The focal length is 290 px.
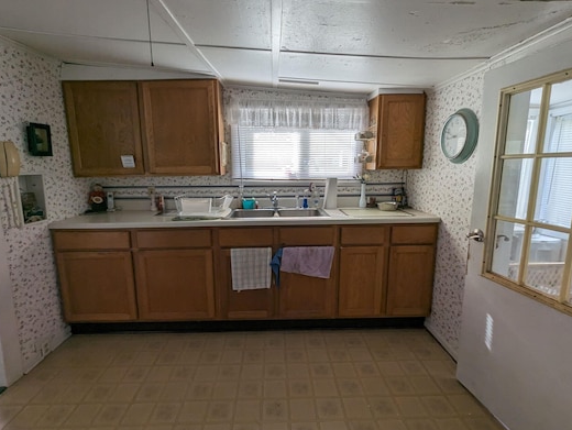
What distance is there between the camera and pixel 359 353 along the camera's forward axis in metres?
2.15

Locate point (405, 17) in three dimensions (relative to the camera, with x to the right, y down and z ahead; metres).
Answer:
(0.50, -0.83, 1.23)

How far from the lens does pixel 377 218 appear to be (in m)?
2.27

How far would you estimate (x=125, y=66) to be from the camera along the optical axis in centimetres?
219

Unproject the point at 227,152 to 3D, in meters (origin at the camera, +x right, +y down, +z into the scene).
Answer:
(-0.57, -0.60, 2.73)

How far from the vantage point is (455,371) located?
1.97 meters

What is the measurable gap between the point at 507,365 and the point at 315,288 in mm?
1222

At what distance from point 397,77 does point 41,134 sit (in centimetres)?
256

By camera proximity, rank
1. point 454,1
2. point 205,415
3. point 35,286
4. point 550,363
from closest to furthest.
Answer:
point 454,1
point 550,363
point 205,415
point 35,286

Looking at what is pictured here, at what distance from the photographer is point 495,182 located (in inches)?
62.0

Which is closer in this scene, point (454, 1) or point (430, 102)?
point (454, 1)

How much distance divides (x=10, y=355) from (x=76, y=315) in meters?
0.49

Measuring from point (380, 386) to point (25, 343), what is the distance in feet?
7.58

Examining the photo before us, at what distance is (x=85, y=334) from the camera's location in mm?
2297

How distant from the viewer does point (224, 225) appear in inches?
86.7

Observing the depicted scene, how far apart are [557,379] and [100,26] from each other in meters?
2.71

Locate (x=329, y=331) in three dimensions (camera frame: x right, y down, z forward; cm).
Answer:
(35, 97, 243)

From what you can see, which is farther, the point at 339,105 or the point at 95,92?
the point at 339,105

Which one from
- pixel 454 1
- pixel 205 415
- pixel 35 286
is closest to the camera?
pixel 454 1

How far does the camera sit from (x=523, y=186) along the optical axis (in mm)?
1477

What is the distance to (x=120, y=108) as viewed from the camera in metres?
2.27

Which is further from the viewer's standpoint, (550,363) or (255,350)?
(255,350)

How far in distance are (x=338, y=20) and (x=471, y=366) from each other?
2.02 metres
